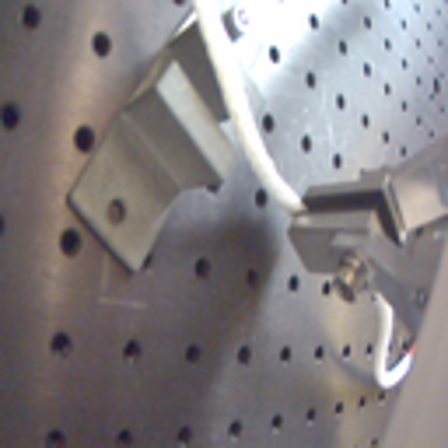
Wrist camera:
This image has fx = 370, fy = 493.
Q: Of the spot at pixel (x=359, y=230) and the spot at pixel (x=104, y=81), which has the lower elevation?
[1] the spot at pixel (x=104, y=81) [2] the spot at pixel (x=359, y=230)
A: [1]
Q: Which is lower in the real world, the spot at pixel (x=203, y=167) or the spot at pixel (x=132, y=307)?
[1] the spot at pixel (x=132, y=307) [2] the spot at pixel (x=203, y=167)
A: [1]
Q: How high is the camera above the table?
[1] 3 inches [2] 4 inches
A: [2]
